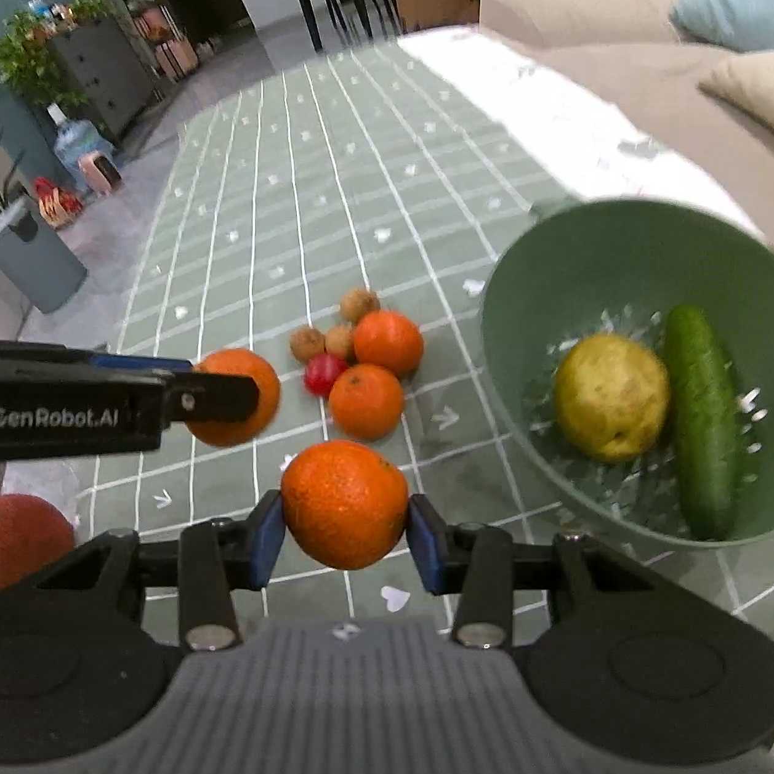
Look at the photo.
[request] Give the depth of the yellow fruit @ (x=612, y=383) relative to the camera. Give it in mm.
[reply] Estimated at 182 millimetres.
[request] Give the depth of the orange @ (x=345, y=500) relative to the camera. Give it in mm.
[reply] Estimated at 120 millimetres.
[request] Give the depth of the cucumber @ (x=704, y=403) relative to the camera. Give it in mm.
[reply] Estimated at 173 millimetres.
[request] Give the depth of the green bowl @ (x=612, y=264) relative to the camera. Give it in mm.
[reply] Estimated at 236 millimetres.
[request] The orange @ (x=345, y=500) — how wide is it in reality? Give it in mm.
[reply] I'd say 35 millimetres.
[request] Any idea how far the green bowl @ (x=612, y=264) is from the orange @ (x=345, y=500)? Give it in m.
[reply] About 0.22 metres apart.
